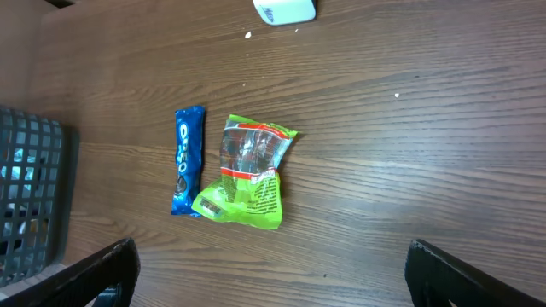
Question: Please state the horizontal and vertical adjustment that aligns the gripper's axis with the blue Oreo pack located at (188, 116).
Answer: left: 14.7 centimeters, down: 7.4 centimeters

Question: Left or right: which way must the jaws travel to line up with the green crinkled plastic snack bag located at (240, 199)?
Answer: left

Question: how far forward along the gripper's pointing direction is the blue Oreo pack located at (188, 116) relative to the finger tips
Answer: 39.8 centimeters

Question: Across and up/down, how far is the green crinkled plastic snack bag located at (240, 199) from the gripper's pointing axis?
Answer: left: 4.6 centimeters, down: 15.8 centimeters

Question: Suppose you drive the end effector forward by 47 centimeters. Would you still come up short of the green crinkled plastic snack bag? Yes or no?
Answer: no

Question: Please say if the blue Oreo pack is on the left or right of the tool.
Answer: left

